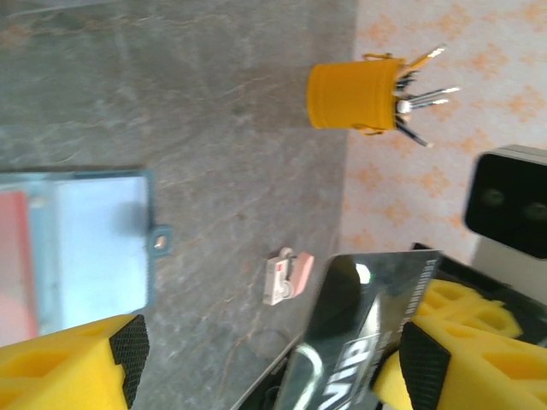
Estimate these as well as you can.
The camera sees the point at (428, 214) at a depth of 24.7 inches.
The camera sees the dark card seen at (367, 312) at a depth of 3.7 inches.
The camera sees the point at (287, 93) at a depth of 16.4 inches.
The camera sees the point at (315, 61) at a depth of 18.7 inches.
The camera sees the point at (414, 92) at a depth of 24.3 inches.
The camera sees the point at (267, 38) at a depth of 14.2 inches.
